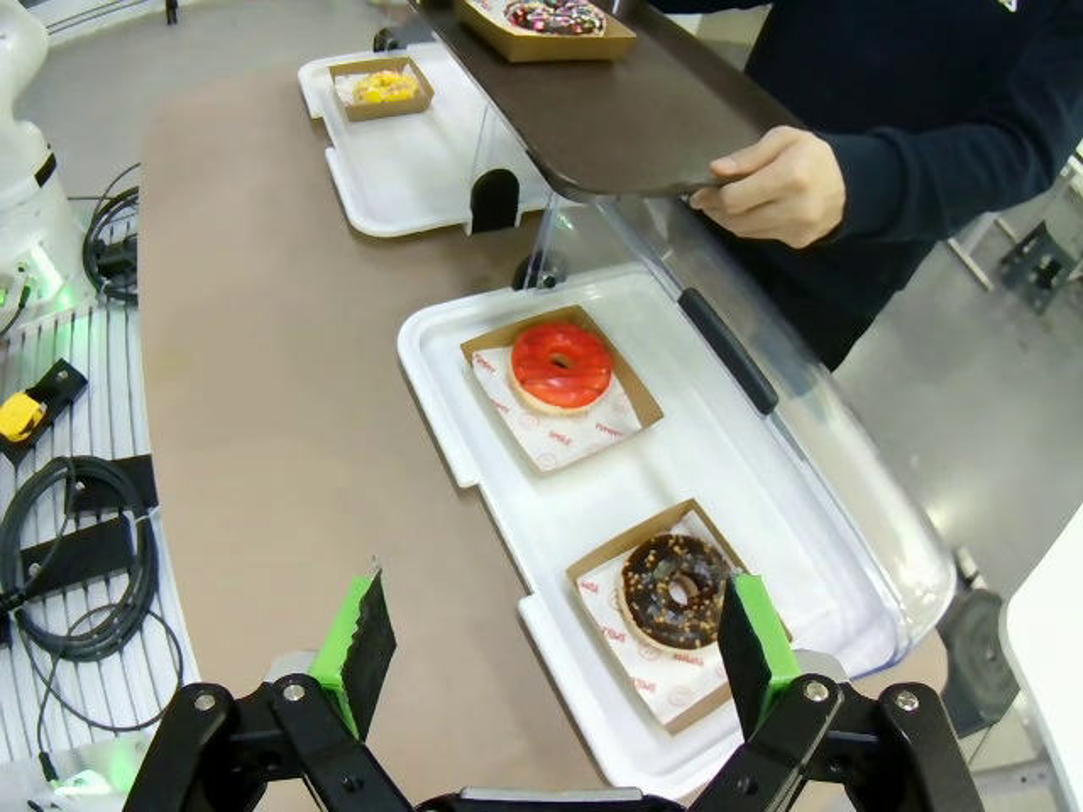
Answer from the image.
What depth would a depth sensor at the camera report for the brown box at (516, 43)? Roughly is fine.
441mm

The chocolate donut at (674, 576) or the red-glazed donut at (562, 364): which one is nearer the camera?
the chocolate donut

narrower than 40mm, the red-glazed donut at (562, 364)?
no

